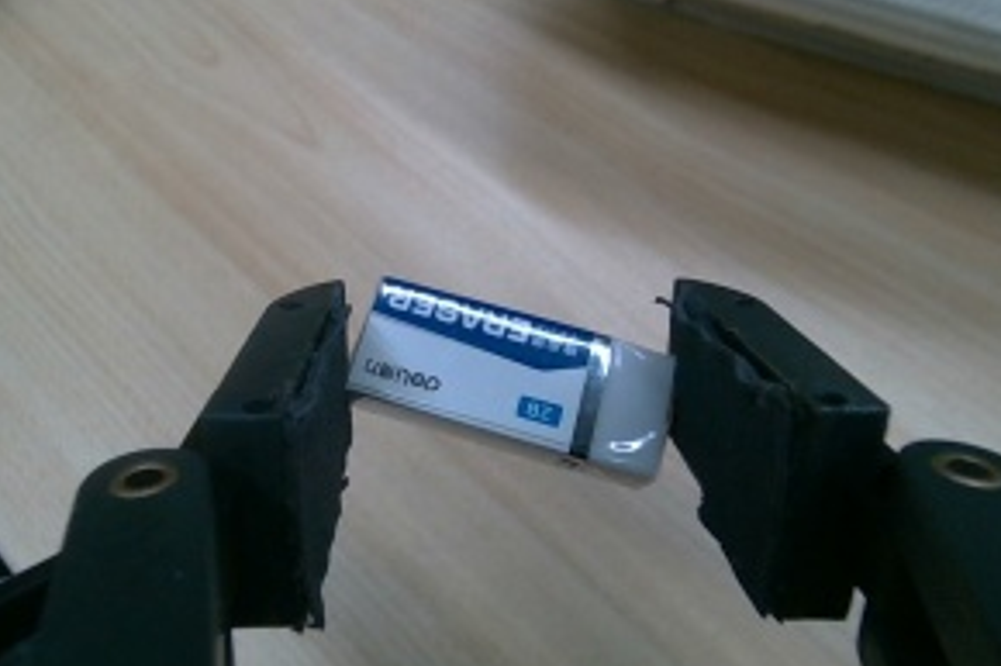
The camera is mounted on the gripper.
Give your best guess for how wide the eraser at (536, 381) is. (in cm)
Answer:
1.5 centimetres
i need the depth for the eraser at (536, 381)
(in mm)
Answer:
94 millimetres
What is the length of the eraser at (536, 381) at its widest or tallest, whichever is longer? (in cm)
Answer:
4.0 centimetres
